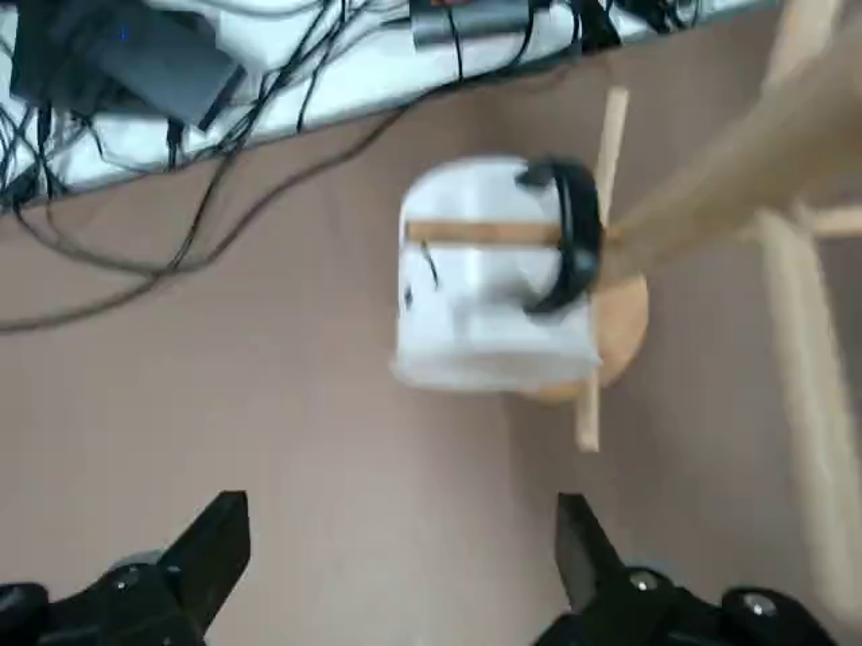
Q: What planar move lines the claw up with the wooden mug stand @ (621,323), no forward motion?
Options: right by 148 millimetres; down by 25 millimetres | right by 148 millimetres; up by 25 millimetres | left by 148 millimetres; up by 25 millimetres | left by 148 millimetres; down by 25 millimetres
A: right by 148 millimetres; up by 25 millimetres
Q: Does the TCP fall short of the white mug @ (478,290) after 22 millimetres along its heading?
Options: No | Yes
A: Yes
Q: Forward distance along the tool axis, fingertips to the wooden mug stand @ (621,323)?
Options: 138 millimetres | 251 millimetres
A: 251 millimetres
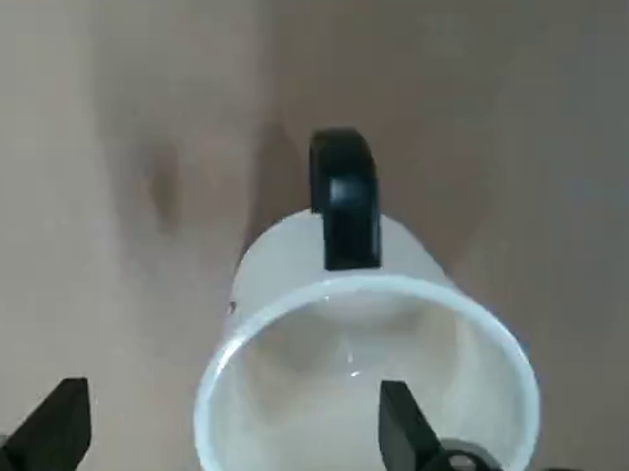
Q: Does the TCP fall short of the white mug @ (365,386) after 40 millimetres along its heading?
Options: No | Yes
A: Yes
